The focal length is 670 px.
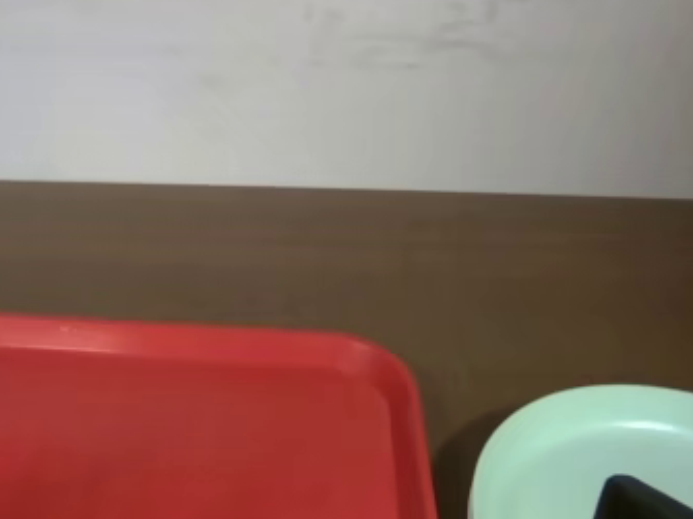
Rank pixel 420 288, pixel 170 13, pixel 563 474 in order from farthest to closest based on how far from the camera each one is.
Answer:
pixel 170 13 > pixel 420 288 > pixel 563 474

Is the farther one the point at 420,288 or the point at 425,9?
the point at 425,9

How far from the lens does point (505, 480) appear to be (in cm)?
30.6

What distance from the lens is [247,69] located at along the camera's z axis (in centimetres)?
57.1

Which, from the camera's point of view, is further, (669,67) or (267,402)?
(669,67)

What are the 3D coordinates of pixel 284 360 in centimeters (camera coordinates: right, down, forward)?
(-3.7, 5.9, 39.1)

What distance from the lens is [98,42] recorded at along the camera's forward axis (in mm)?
553

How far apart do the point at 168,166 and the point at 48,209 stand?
0.116 metres

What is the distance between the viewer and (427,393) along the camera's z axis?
1.252ft

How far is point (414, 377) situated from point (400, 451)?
0.069 metres

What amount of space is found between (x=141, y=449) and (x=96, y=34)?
0.381 metres

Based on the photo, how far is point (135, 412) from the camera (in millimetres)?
346

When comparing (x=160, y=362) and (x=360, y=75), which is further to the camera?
(x=360, y=75)

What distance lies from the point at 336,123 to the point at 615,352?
0.988ft

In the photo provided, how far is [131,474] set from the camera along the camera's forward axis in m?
0.309

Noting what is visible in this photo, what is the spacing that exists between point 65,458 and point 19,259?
22.1 centimetres

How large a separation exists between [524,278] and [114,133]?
0.373 metres

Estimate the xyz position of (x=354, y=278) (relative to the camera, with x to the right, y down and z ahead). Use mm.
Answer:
(4, 13, 487)

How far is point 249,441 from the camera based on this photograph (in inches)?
13.21

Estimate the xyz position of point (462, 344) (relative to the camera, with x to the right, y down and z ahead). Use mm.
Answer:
(70, 52, 424)

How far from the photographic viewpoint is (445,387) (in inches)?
15.22

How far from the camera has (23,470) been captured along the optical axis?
304mm

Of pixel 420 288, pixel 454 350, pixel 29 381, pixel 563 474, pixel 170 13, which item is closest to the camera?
pixel 563 474
